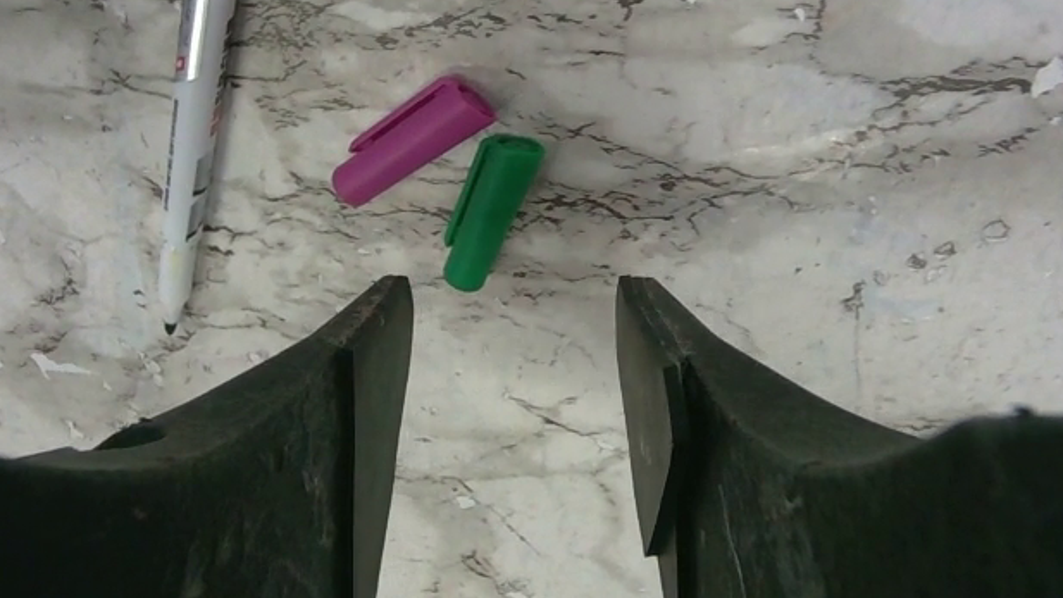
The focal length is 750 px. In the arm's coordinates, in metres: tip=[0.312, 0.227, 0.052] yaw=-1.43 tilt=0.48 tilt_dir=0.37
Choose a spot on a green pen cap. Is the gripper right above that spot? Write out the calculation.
Green pen cap: at (510, 155)
Spot straight below the gripper: (538, 211)
Offset right in the picture ≈ -0.004 m
Offset up in the picture ≈ 0.019 m
Picture right, in the arm's axes = (cos(yaw), sin(yaw)) = (cos(-1.43), sin(-1.43)) = (0.140, -0.990)
Picture up, in the arm's axes = (-sin(yaw), cos(yaw)) = (0.990, 0.140)
Move = offset right × picture right + offset up × picture up = -0.004 × (0.140, -0.990) + 0.019 × (0.990, 0.140) = (0.018, 0.007) m
Target = tip + move = (0.312, 0.227) + (0.018, 0.007) = (0.330, 0.234) m
Distance to move = √(0.018² + 0.007²) = 0.019 m
Lined up (within 0.02 m)? 0.019 < 0.02, so yes
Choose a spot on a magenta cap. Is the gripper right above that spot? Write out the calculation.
Magenta cap: at (445, 116)
Spot straight below the gripper: (538, 211)
Offset right in the picture ≈ -0.019 m
Offset up in the picture ≈ 0.028 m
Picture right, in the arm's axes = (cos(yaw), sin(yaw)) = (cos(-1.43), sin(-1.43)) = (0.140, -0.990)
Picture up, in the arm's axes = (-sin(yaw), cos(yaw)) = (0.990, 0.140)
Move = offset right × picture right + offset up × picture up = -0.019 × (0.140, -0.990) + 0.028 × (0.990, 0.140) = (0.025, 0.023) m
Target = tip + move = (0.312, 0.227) + (0.025, 0.023) = (0.337, 0.250) m
Distance to move = √(0.025² + 0.023²) = 0.034 m
Lined up (within 0.02 m)? 0.034 ≥ 0.02, so no
